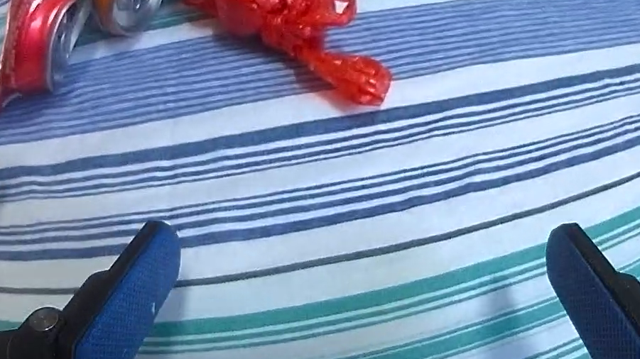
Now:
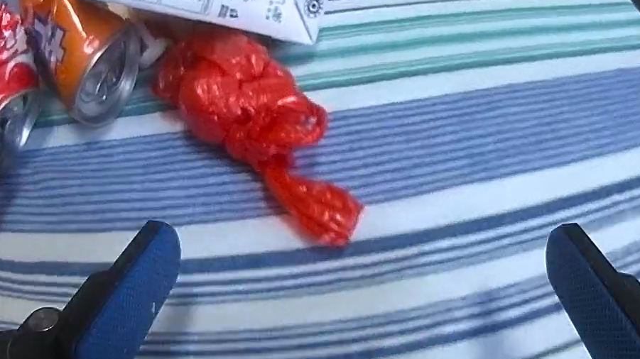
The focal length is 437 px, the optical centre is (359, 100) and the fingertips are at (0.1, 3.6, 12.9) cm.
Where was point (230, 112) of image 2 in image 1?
[268, 1]
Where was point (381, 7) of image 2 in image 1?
out of view
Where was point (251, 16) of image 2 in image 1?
out of view
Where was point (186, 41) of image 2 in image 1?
out of view
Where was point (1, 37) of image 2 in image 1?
out of view
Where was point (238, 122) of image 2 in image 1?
[274, 11]
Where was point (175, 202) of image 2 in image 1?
[211, 91]
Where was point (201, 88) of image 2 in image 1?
out of view
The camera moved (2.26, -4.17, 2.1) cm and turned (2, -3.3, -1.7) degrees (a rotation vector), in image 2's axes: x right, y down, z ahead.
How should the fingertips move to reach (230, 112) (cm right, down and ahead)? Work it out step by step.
Same point in image 1: (268, 1)
Lens distortion: small
Corrected for the turn = (268, 1) rotated by (-2, 3.3, 1.7) degrees = (297, 16)
Disparity in y = 16 - 112 = -96 px
Pixels from centre = 16 - 100 = -84 px
Depth = (focal length * move down - pixels from centre * move ahead) / disparity = (437 * (-4.17) - (-84) * 2.1) / (-96) = (-1822.29 - (-176.4)) / (-96) = -1645.89 / (-96) = 17.1 cm
Right of the camera ≈ -5.2 cm
Down from the camera ≈ 0.5 cm
From the fingertips = (right, down, depth) - fingertips = (-5.2, 0.5, 17.1) - (0.1, 3.6, 12.9) = (-5.3, -3.1, 4.2) cm
Is that point where the fingertips would close? no
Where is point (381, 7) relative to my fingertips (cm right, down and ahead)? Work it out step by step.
Same point in image 1: out of view, so can't triangulate
Estimated depth ≈ 25.6 cm
Right of the camera = (x - centre x) * depth / focal length = (381 - 359) * 25.6 / 437 = 1.3 cm
Down from the camera = (y - centre y) * depth / focal length = (7 - 100) * 25.6 / 437 = -5.4 cm
From the fingertips = (right, down, depth) - fingertips = (1.3, -5.4, 25.6) - (0.1, 3.6, 12.9) = (1.2, -9.0, 12.7) cm
Is that point where the fingertips would close? no
